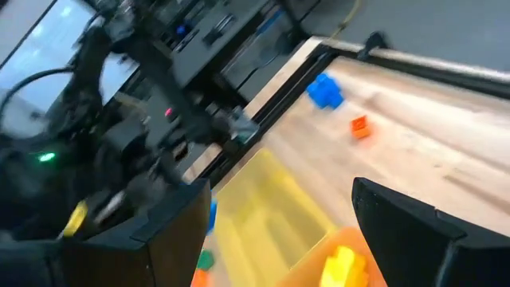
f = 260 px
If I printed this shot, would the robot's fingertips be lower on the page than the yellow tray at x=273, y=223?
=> no
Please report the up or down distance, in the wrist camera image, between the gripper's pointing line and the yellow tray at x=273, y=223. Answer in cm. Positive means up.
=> -27.0
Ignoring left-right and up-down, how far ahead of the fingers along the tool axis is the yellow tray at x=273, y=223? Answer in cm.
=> 32.8
